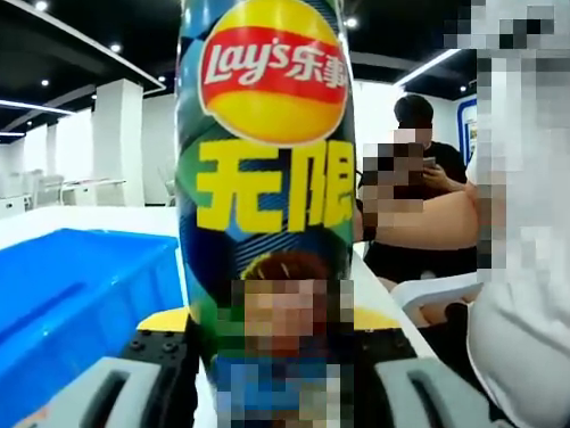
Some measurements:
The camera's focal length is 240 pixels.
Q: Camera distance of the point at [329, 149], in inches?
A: 2.4 in
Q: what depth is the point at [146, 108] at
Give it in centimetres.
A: 410.8 cm
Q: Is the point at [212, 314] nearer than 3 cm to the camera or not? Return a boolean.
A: false
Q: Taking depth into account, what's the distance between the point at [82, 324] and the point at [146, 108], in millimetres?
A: 5421 mm
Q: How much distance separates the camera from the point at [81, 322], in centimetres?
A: 7.3 cm
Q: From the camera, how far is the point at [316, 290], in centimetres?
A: 6.6 cm
